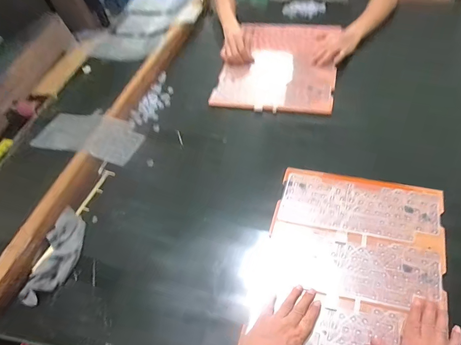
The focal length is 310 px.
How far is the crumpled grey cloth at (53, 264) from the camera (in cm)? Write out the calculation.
Edges: (74, 210), (29, 307)
Actual span ≈ 21.2 cm
Apparent span = sqrt((74 - 29)^2 + (307 - 210)^2) = 107 px
Depth = focal length * actual span / apparent span = 310 * 21.2 / 107 = 61.4 cm
